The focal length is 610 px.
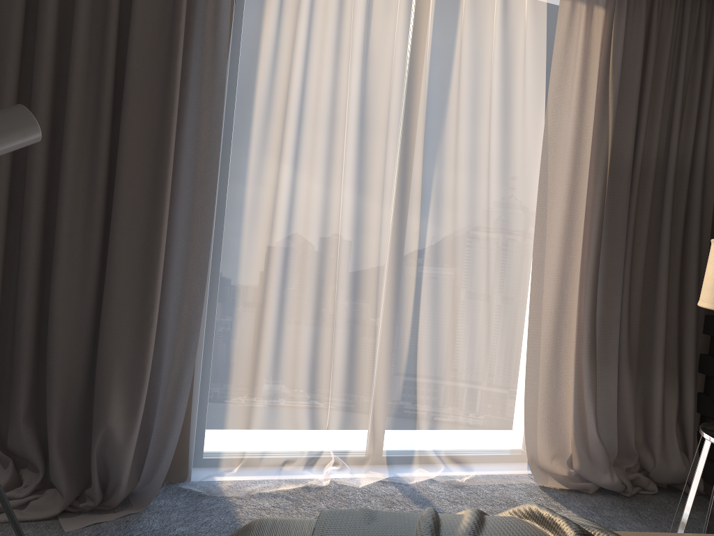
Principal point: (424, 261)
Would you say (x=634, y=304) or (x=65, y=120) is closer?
(x=65, y=120)

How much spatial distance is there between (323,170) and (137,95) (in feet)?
2.48

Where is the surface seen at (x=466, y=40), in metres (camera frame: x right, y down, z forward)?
(0.19, -1.01, 2.81)

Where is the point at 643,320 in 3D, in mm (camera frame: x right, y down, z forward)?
(1124, 301, 3143)

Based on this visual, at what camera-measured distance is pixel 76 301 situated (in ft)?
7.38

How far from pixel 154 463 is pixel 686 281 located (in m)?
2.60

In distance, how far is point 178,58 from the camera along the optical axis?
2311 mm

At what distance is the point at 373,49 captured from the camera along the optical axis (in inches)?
103

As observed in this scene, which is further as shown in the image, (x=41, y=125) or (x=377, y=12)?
(x=377, y=12)

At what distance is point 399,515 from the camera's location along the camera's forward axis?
48.2 inches

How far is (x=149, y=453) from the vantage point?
2.38 meters

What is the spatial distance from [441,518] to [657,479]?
7.08 ft

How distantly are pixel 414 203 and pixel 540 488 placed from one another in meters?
1.48

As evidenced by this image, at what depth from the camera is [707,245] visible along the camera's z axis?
10.4 feet

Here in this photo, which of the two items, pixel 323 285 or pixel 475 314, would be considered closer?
pixel 323 285

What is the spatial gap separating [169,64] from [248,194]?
0.57 meters

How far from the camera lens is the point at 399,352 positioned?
277 centimetres

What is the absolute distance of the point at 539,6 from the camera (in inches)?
113

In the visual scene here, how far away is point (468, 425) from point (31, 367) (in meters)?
1.83

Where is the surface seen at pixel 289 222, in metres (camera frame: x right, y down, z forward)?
(-0.58, -0.17, 2.61)

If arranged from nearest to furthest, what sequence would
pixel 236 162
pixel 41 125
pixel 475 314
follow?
pixel 41 125 → pixel 236 162 → pixel 475 314

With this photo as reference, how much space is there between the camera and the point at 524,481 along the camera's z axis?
9.81 feet

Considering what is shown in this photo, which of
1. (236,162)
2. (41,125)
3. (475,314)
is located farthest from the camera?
(475,314)
